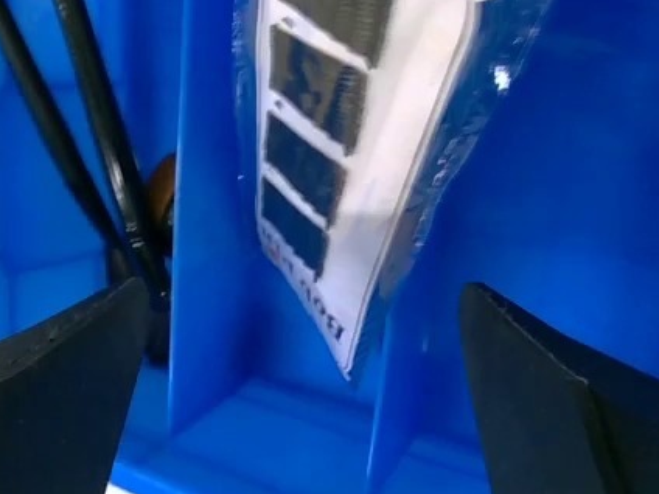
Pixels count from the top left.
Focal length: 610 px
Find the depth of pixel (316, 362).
Approximately 271 mm

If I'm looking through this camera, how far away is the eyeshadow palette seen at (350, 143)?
Approximately 163 mm

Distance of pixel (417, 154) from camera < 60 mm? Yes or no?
No

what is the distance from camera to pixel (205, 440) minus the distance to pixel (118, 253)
Approximately -45 mm

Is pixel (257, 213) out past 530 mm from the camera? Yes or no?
No

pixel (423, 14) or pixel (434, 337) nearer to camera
Pixel (423, 14)

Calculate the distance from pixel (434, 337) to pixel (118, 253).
Approximately 147 mm

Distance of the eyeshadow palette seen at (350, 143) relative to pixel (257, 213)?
Approximately 83 mm

